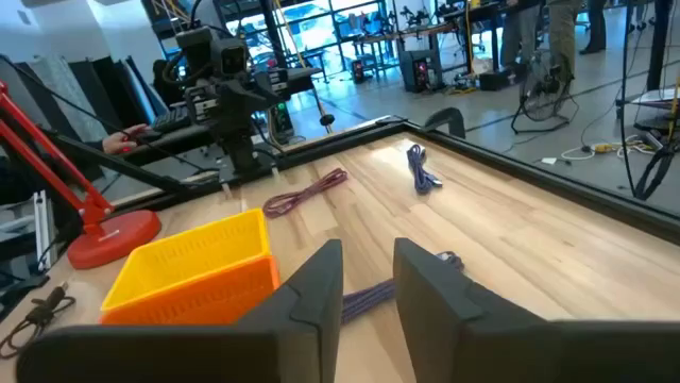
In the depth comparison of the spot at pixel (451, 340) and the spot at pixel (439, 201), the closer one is the spot at pixel (451, 340).
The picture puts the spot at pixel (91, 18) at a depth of 4.9 metres.
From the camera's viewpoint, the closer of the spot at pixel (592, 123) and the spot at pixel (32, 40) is the spot at pixel (592, 123).
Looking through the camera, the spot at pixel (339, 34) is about 5.0 metres away.
